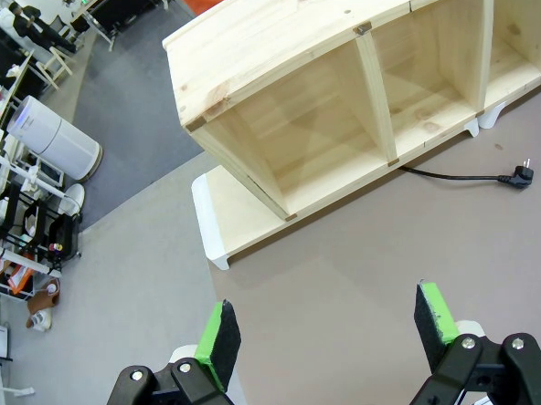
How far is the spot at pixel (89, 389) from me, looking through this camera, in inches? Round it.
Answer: Looks like 64 inches.
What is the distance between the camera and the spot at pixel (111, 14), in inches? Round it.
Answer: The spot at pixel (111, 14) sits about 130 inches away.
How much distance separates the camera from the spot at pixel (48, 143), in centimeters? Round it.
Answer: About 203 centimeters from the camera.
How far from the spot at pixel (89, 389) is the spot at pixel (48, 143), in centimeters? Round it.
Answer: About 173 centimeters apart.
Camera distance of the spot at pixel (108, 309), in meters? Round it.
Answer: Somewhere near 1.83 meters.
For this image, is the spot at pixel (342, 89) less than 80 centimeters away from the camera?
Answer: yes
